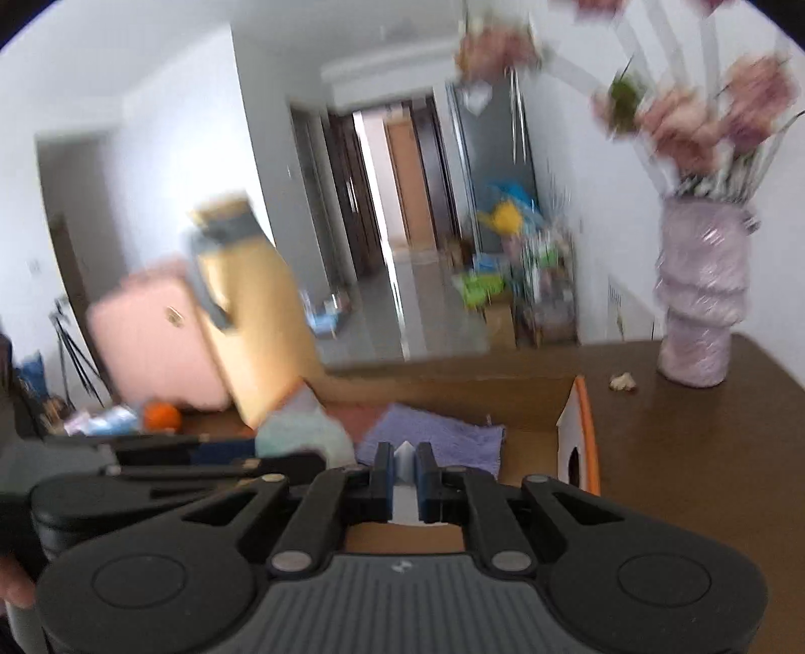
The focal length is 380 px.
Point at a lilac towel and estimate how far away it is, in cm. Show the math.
Pixel: (459, 443)
Edge pixels: (367, 432), (501, 446)
Span in pixels = √((501 − 367)² + (446 − 432)²) = 135 px
Actual span ≈ 13.4 cm
Depth = focal length × actual span / span in pixels = 380 × 13.4 / 135 = 37.7 cm
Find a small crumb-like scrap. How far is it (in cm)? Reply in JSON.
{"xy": [624, 382], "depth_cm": 42.4}
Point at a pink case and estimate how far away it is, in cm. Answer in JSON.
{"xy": [152, 346], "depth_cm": 51.5}
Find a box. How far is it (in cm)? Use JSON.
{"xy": [546, 416], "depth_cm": 38.0}
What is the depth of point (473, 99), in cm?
230.8
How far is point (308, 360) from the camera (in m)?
0.50
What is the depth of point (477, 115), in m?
2.37
